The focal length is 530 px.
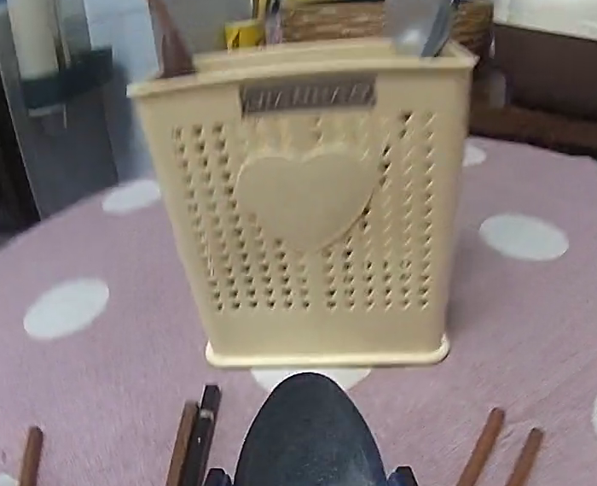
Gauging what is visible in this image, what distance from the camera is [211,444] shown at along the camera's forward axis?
23.1 centimetres

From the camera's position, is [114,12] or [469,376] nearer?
[469,376]

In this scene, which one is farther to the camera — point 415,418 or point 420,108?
point 415,418

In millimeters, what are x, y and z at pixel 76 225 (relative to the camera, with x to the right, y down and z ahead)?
(-220, -25, 492)

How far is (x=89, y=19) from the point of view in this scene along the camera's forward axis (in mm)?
946

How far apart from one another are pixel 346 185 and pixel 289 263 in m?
0.05

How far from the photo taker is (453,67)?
190 millimetres

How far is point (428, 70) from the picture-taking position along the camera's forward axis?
0.19m

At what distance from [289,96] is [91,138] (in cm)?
94.1

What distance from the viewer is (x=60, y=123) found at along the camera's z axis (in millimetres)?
867

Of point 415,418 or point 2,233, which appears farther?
point 2,233

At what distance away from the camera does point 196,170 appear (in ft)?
0.74

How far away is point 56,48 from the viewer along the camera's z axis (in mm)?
783

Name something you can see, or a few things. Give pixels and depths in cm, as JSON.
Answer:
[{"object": "cream perforated utensil holder", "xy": [310, 207], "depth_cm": 22.8}]

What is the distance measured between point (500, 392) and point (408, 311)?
0.204ft

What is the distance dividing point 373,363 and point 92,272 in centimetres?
24.8

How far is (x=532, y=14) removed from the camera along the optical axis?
24.12 inches

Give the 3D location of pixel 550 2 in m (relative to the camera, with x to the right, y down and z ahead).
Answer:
(0.325, -0.337, 0.593)
